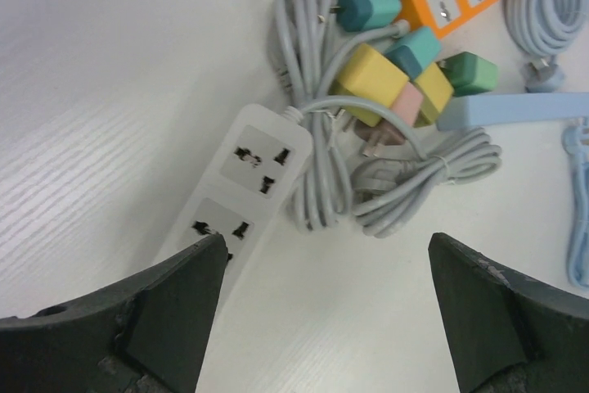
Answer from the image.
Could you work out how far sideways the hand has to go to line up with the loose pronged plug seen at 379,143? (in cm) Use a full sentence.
Lining my fingers up with the loose pronged plug seen at 379,143 takes a sideways move of 4.0 cm right.
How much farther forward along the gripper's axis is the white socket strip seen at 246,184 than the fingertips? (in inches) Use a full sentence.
Along the gripper's pointing direction, the white socket strip seen at 246,184 lies ahead of the fingertips by 2.2 in.
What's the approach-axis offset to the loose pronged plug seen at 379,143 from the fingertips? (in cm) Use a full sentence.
The axial distance from the jaws to the loose pronged plug seen at 379,143 is 13.2 cm.
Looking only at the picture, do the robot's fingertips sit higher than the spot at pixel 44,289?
Yes.
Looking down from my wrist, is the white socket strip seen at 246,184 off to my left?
Yes.
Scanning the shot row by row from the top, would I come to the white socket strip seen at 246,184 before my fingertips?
Yes.
